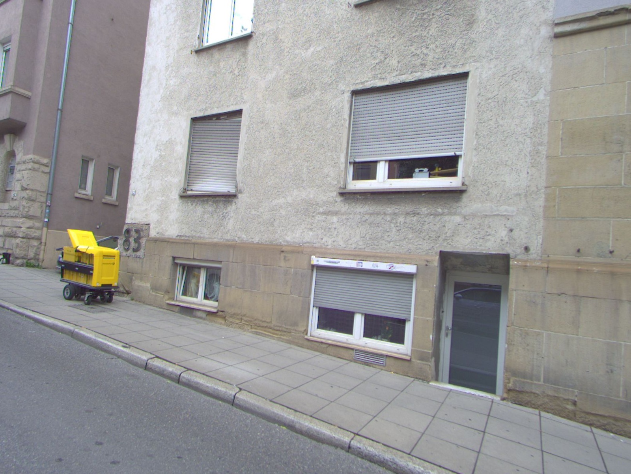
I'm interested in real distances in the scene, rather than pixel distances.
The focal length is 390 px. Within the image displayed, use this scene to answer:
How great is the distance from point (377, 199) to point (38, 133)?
37.9ft

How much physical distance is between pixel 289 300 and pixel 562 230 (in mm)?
4096

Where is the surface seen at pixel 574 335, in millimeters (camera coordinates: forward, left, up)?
(4849, -3123, -1149)

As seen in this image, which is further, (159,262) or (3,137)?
(3,137)

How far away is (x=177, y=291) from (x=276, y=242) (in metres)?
2.84

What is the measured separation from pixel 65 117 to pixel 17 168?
7.19 ft

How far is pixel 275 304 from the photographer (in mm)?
6884

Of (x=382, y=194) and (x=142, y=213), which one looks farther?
(x=142, y=213)

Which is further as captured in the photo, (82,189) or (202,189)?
(82,189)

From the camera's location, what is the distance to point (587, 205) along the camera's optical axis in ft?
16.5

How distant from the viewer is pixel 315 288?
664 cm

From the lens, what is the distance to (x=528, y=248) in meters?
5.19

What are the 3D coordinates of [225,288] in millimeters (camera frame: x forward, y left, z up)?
(7461, 1755, -958)

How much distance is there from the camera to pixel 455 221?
568cm

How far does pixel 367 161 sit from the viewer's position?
6.57 meters

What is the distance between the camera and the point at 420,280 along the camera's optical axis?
5778 mm

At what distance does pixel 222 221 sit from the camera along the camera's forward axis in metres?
7.82

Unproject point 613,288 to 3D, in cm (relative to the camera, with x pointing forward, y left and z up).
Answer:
(472, -347, -58)

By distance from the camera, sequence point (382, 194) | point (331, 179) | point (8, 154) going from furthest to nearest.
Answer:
point (8, 154)
point (331, 179)
point (382, 194)

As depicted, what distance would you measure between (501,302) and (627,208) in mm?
1961

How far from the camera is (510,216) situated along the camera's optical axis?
5370 mm

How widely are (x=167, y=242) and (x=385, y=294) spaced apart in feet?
16.5

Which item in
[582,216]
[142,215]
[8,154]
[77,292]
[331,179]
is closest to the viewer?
[582,216]
